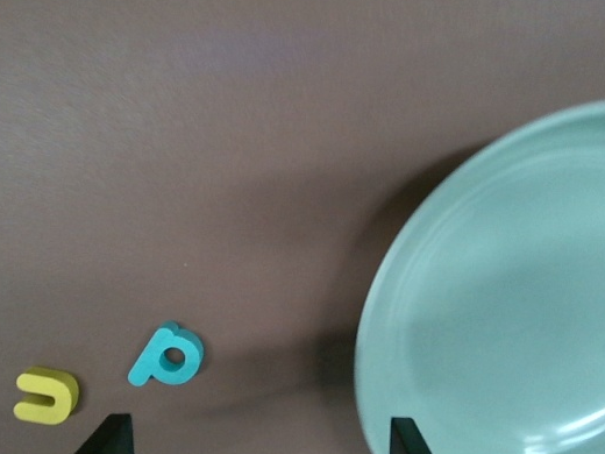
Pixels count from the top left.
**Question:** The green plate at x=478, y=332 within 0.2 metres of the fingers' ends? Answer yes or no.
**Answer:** Yes

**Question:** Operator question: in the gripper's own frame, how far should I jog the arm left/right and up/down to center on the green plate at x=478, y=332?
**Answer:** Right by 0.094 metres, up by 0.024 metres

